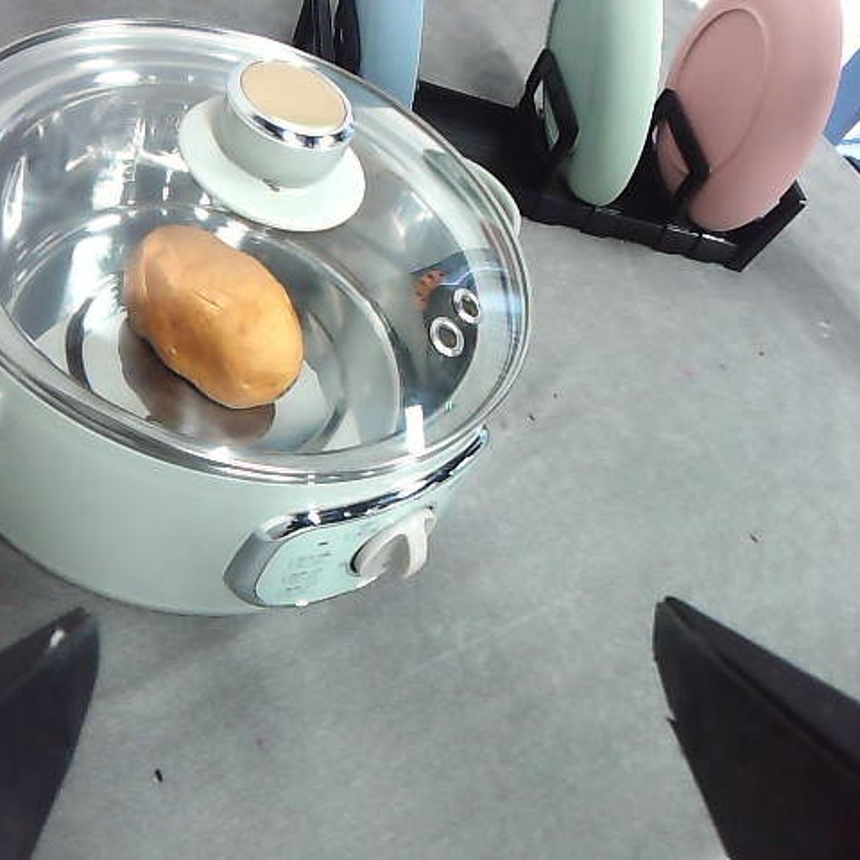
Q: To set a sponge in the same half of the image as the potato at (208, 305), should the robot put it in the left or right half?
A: left
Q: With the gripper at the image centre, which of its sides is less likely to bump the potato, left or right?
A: right
